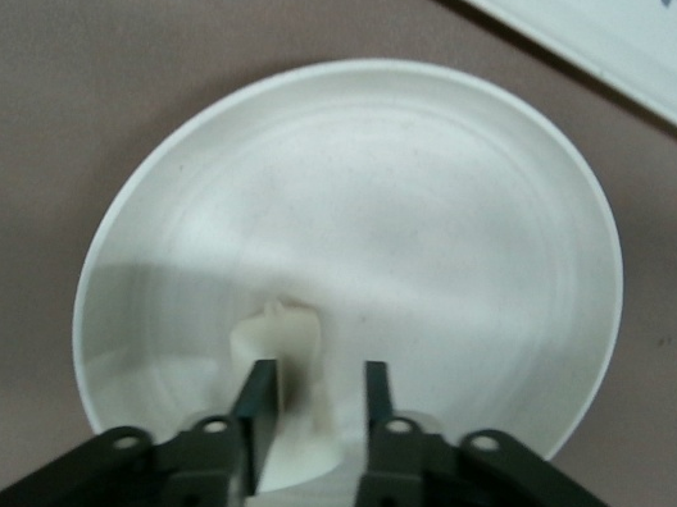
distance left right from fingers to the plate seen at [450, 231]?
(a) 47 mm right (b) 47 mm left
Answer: a
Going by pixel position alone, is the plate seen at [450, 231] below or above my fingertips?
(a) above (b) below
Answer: a
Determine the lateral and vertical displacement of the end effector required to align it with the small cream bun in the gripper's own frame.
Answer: 13 mm left and 19 mm up
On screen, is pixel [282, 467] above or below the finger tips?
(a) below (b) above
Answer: a
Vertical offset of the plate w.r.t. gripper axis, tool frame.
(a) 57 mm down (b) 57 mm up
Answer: b
